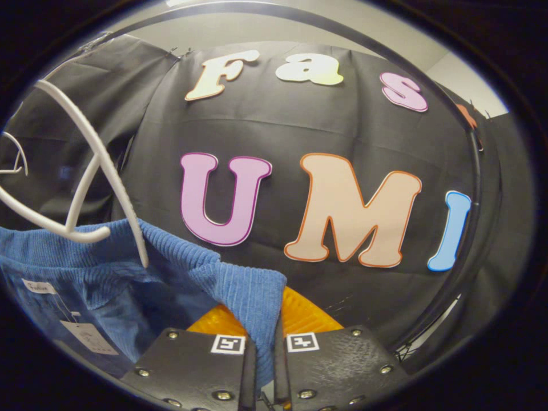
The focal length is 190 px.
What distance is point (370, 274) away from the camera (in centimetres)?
41.7

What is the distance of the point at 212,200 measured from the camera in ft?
1.553

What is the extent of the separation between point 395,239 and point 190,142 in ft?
2.239

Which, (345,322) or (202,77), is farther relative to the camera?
(202,77)

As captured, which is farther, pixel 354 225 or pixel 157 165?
pixel 157 165

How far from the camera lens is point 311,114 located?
451 mm

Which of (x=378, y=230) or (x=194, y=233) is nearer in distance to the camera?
(x=378, y=230)

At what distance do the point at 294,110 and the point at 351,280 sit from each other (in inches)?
22.04

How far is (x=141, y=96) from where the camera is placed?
50.8 cm

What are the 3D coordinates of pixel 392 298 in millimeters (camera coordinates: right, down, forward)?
(360, 309, 389)

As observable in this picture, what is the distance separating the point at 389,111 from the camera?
1.386ft

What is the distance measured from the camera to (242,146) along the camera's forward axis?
0.469m

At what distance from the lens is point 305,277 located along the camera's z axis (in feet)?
1.422

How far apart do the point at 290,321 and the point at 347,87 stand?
669 millimetres

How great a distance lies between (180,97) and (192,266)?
752 mm

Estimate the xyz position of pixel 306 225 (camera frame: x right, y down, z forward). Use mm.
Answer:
(79, 56, 435)

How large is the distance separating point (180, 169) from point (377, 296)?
2.389 feet

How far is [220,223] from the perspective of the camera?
467mm

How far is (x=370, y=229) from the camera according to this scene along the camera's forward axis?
0.420m

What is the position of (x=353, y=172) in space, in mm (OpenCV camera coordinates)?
(196, -92, 414)

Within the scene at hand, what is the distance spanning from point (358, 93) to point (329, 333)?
2.161 feet
